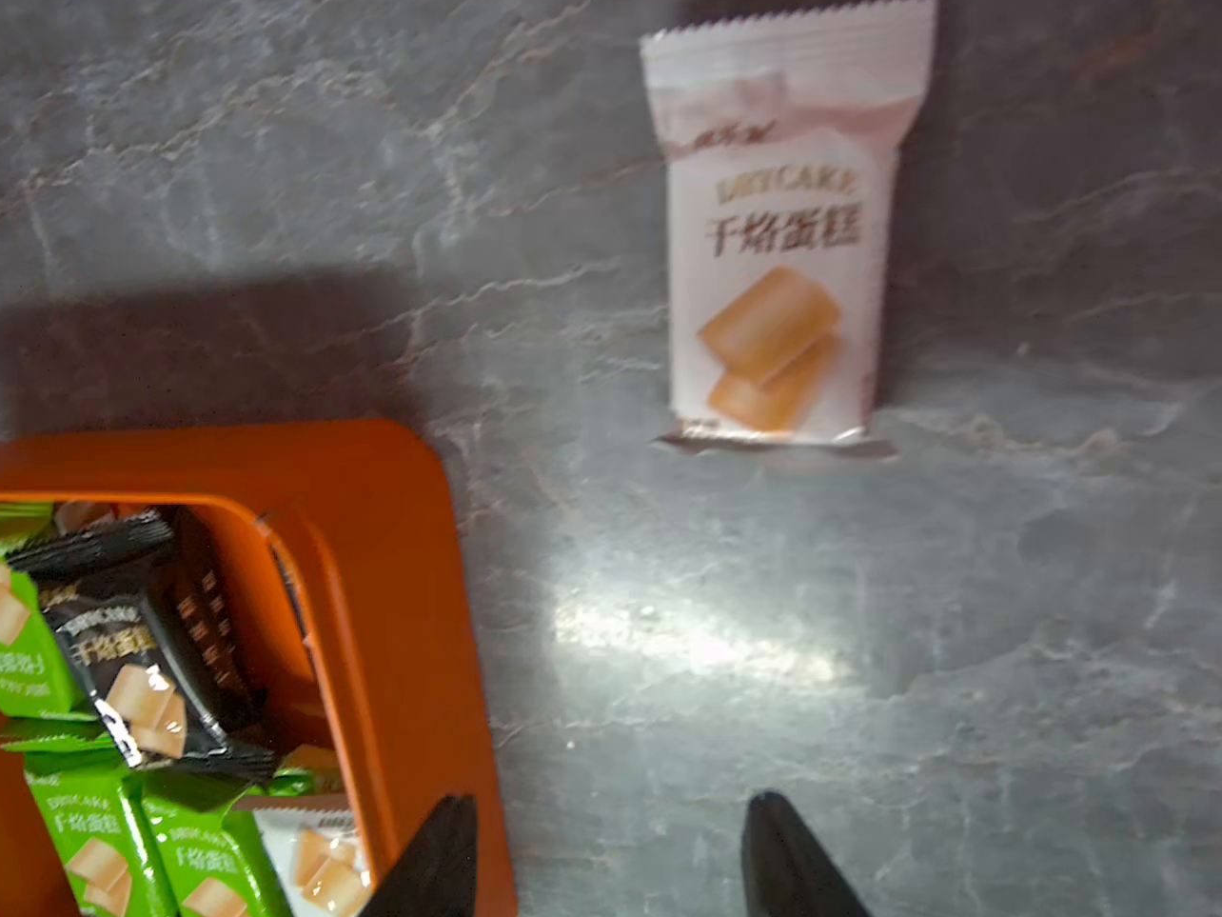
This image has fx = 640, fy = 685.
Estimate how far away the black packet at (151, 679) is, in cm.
19.5
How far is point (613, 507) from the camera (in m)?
0.177
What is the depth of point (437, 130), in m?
0.163
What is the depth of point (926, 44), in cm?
12.0
